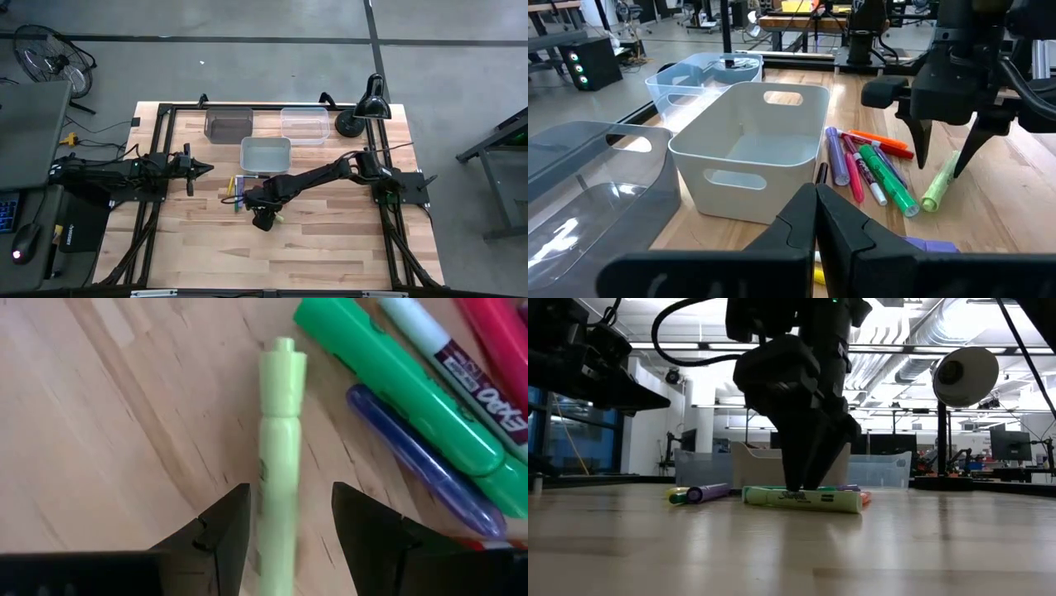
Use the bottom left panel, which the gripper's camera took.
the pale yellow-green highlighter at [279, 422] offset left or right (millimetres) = 7 to the left
